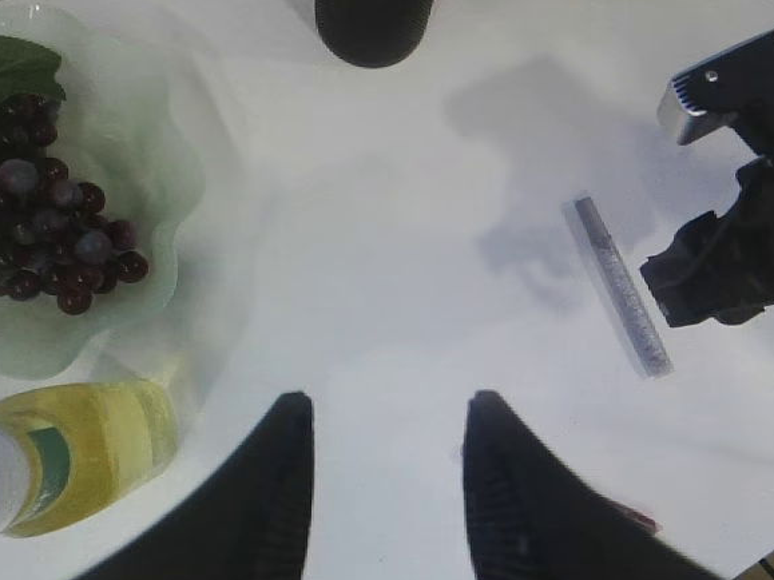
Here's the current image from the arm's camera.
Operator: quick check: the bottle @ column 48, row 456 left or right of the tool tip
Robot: left
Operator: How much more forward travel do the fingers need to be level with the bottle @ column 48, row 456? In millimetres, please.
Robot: about 107mm
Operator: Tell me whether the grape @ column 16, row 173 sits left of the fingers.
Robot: yes
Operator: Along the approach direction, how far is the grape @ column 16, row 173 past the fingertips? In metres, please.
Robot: about 0.240m
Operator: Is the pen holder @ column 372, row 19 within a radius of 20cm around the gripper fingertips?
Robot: no
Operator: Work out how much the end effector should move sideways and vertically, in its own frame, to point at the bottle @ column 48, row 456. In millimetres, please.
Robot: left by 128mm, down by 85mm
